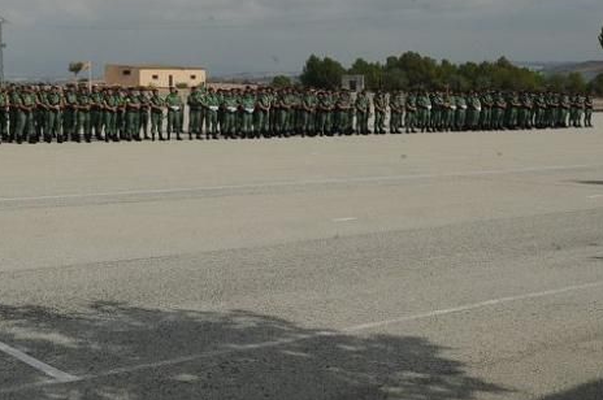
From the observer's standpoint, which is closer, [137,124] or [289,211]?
[289,211]

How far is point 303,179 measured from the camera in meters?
18.6

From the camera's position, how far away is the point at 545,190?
17426 millimetres

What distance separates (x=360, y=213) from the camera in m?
13.9

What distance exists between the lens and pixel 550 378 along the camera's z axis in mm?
6222

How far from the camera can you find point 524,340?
7106 mm

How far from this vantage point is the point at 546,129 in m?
43.2

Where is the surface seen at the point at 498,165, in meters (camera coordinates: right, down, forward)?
(4.24, -0.75, 22.80)

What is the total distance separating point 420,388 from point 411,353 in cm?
74

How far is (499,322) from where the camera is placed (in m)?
7.63

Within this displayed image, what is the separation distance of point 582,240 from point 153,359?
22.2 ft

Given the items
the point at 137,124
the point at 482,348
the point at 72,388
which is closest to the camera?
the point at 72,388

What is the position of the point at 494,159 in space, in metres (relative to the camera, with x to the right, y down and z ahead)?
(4.55, -0.97, 24.92)

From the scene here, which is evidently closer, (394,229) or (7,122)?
(394,229)

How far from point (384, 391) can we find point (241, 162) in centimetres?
1665

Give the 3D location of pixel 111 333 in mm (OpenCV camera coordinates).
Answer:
(-1276, 891, 7049)

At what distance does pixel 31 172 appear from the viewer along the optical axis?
19289 millimetres

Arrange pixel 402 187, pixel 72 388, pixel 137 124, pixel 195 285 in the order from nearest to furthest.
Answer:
pixel 72 388, pixel 195 285, pixel 402 187, pixel 137 124

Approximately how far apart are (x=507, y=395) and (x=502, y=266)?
4.20 meters

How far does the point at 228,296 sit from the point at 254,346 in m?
1.57

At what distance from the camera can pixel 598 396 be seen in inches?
232

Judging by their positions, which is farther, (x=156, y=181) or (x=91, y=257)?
(x=156, y=181)

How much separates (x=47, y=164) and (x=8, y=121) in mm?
7917
